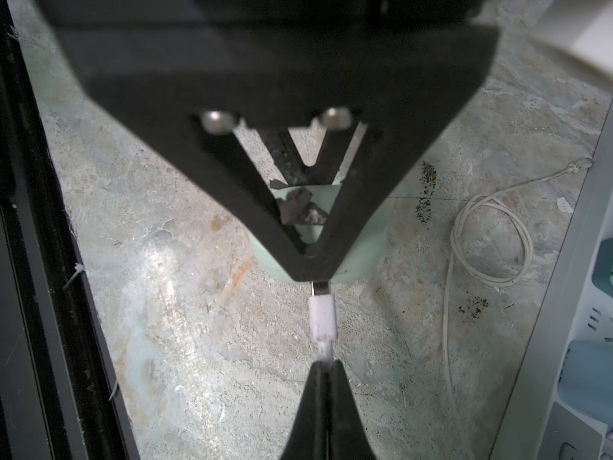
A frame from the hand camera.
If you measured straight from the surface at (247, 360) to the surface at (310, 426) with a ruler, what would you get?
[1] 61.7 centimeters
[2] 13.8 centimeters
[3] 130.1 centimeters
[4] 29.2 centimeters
2

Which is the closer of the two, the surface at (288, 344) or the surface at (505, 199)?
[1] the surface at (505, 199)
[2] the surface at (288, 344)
2

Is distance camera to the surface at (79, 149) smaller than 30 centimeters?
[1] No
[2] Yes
2

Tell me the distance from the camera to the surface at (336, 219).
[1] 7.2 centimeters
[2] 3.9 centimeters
1

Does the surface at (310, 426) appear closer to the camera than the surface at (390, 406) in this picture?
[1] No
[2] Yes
2

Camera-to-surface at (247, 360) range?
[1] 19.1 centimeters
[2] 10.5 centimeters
1

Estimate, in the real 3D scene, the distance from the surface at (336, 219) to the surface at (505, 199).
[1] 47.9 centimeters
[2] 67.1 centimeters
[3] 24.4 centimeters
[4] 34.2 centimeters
3

